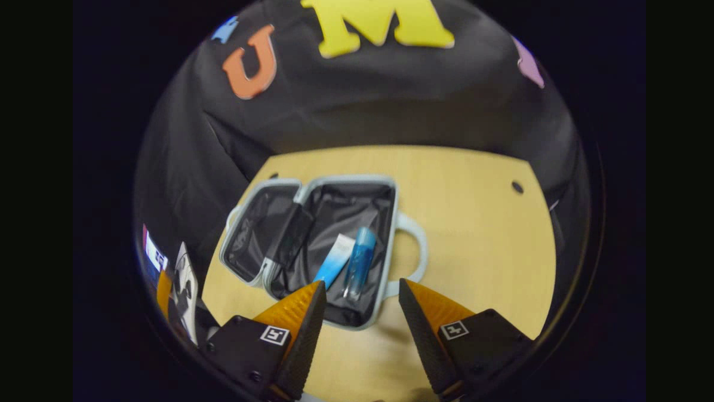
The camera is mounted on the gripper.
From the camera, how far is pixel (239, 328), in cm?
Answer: Pixel (239, 328) sits about 6.4 cm away.
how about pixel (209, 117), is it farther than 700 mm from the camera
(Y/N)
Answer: N
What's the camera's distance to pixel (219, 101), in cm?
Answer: It's 38.3 cm away.
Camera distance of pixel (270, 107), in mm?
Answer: Pixel (270, 107) sits about 484 mm away.
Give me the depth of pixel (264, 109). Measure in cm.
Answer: It's 48.2 cm away.
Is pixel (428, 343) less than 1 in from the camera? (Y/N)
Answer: N
